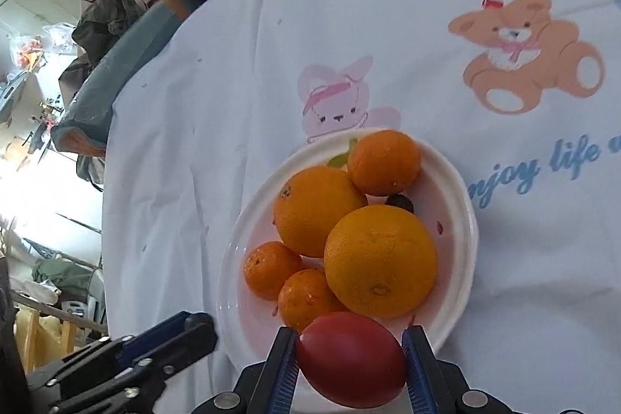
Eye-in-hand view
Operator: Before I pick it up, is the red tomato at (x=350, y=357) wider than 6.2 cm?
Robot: Nope
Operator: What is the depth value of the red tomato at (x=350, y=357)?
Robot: Roughly 10.3 cm
